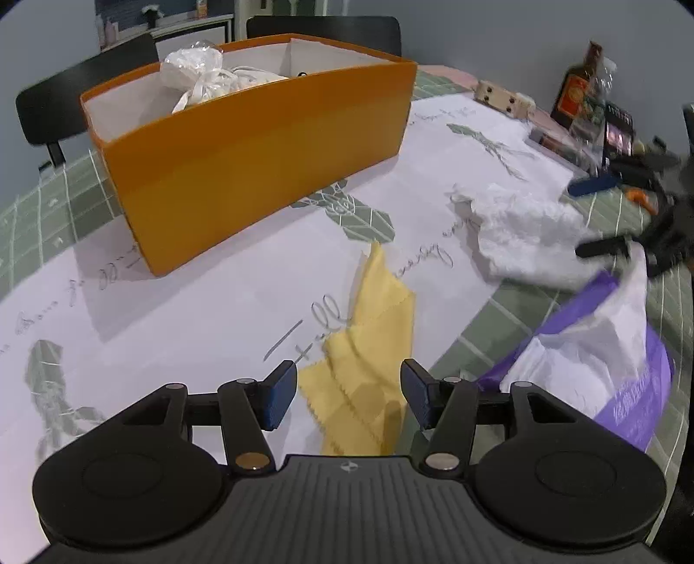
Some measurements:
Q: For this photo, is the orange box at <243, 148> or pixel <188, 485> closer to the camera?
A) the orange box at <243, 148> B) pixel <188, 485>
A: B)
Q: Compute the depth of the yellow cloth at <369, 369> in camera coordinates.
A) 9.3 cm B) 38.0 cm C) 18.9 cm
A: C)
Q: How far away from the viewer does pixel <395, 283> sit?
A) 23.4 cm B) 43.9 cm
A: A)
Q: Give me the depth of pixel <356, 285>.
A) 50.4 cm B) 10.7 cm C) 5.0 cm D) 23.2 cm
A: D)
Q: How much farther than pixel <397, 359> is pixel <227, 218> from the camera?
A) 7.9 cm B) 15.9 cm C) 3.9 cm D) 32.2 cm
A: C)
